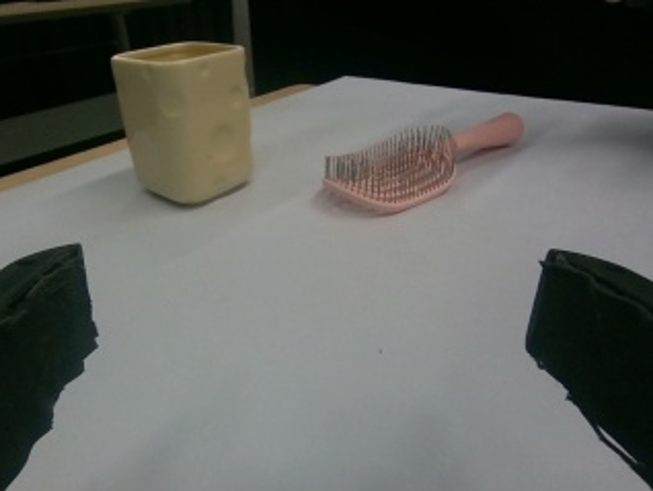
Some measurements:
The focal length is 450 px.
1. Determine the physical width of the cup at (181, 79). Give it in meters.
about 0.101 m
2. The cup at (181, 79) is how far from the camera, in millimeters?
about 309 mm
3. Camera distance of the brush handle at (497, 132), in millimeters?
about 411 mm
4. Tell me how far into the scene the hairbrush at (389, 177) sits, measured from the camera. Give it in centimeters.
about 36.1 cm
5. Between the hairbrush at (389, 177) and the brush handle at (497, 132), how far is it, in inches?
about 5.3 in
